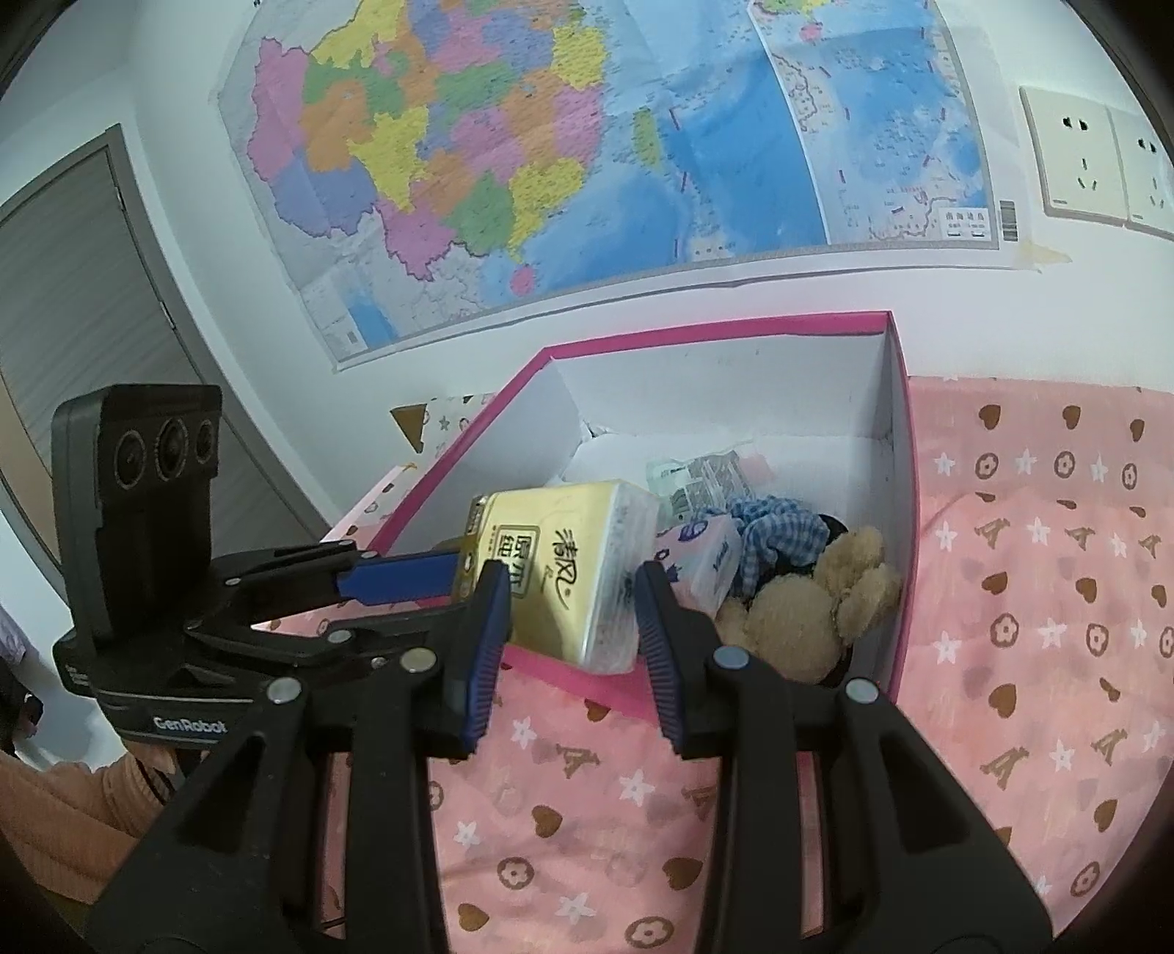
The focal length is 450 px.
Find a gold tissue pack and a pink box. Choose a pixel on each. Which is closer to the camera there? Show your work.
Gold tissue pack: pixel (558, 543), depth ≈ 12.7 cm
Pink box: pixel (719, 326), depth ≈ 30.0 cm
Compare the depths: 12.7 < 30.0
Closer: gold tissue pack
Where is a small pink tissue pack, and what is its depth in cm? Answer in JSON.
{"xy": [704, 558], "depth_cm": 18.2}
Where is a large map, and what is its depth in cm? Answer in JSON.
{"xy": [587, 161], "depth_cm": 29.6}
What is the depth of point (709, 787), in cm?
17.2
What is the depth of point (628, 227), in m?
0.32
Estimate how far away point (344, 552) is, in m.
0.17
